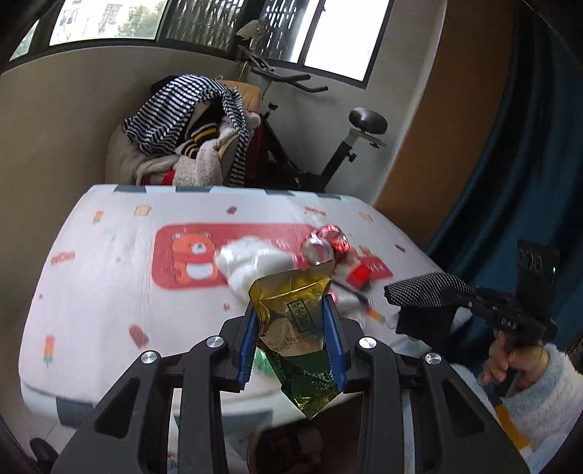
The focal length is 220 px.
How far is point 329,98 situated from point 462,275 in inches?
47.31

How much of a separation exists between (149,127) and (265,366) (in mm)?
923

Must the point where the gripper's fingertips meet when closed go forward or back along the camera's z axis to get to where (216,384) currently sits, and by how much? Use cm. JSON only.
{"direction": "back", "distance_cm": 6.9}

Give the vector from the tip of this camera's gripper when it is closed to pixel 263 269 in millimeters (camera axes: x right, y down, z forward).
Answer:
(-36, 4, 186)

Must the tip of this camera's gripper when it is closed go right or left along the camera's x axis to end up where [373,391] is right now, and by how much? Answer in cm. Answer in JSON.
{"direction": "right", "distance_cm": 2.6}

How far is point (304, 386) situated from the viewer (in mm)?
121

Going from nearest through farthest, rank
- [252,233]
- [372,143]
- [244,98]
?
[252,233] → [244,98] → [372,143]

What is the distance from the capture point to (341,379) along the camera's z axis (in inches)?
2.76

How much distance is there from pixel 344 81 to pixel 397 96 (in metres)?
0.352

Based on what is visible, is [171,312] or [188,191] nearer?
[171,312]

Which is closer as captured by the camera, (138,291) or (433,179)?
(138,291)

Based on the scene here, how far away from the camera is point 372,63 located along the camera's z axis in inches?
40.75

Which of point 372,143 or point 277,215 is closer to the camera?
point 277,215

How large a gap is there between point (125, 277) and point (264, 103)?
118.3 cm

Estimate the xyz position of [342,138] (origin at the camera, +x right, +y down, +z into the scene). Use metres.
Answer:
(0.326, -0.643, 1.261)

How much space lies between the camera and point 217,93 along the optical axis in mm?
702

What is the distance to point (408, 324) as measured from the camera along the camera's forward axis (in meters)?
0.234

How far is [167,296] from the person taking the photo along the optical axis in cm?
29.8

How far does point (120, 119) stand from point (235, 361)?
1142 millimetres

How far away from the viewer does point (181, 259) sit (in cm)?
36.5

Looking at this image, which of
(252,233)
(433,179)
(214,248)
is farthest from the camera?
(433,179)

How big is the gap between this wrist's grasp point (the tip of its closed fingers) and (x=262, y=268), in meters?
0.190

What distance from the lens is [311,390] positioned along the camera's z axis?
12.1 centimetres

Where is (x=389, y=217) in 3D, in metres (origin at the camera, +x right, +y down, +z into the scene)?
(0.403, -0.103, 0.843)

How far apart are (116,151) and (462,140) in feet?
4.400

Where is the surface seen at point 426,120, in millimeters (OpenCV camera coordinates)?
(486, -434, 601)

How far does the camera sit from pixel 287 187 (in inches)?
43.53
